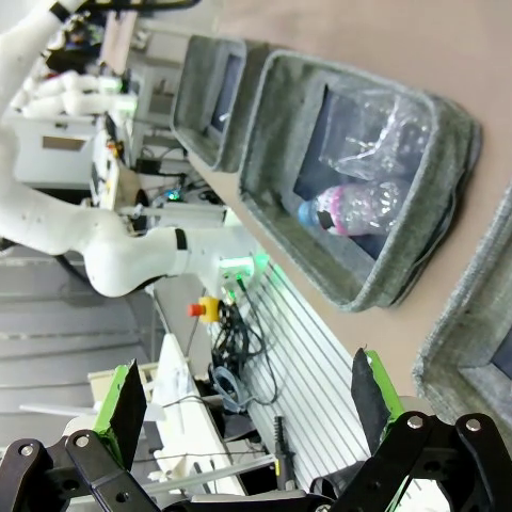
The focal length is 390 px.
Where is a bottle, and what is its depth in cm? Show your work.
Location: (351, 208)
Opposite edges: (352, 183), (356, 235)
Apparent span = √((356 - 352)² + (235 - 183)²) = 52 px
Real span ≈ 5.6 cm
Distance = focal length · real span / apparent span = 390 · 5.6 / 52 = 42.0 cm
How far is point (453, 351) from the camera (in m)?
0.313
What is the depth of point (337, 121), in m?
0.469
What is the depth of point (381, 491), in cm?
7.4
